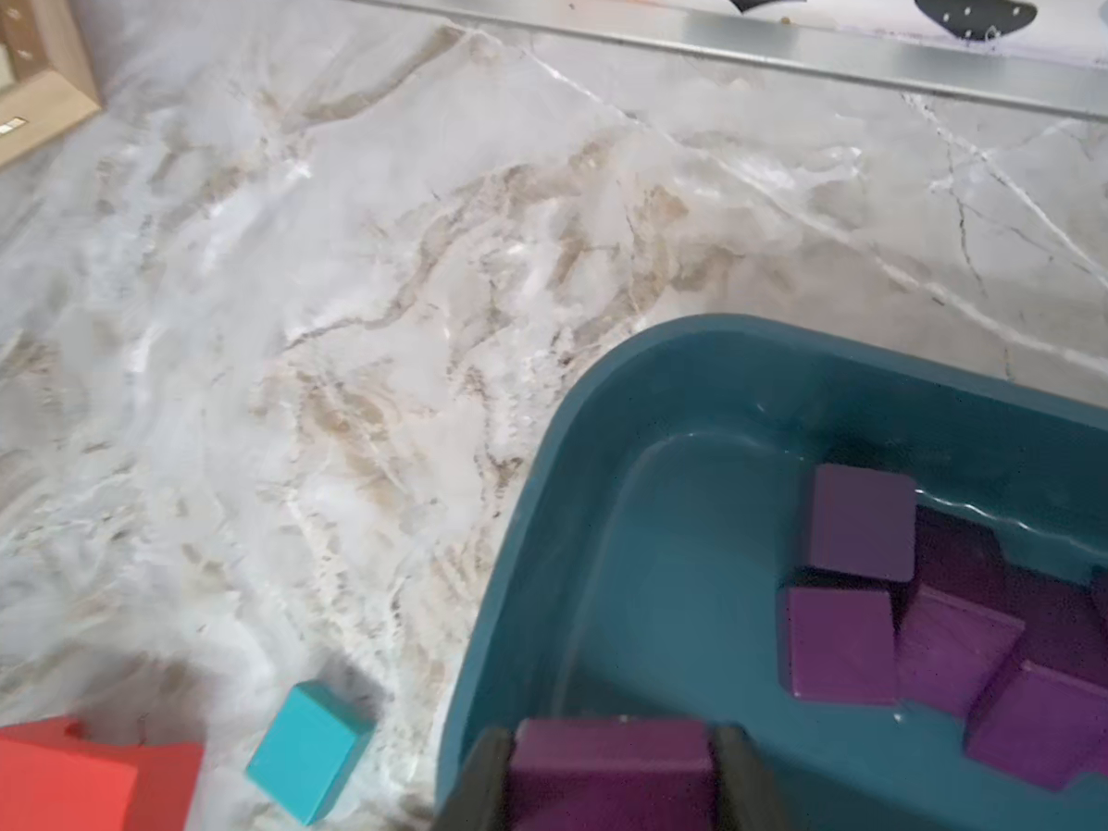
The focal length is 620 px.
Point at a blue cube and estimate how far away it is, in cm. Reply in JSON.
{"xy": [314, 742], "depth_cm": 20.5}
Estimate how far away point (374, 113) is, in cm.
29.1
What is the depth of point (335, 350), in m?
0.260
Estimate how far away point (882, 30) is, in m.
0.292
